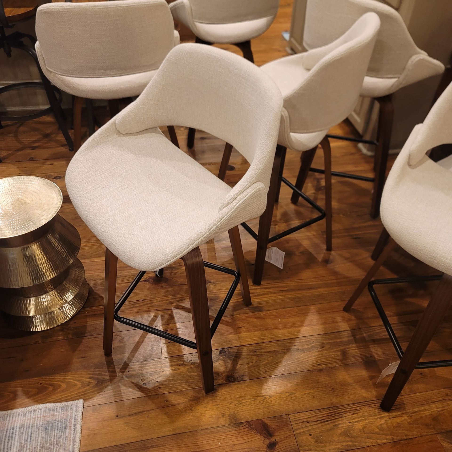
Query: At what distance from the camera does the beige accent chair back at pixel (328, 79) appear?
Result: 2.15 metres
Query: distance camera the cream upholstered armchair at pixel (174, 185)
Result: 2.17 metres
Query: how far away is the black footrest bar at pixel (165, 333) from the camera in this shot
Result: 2.24 metres
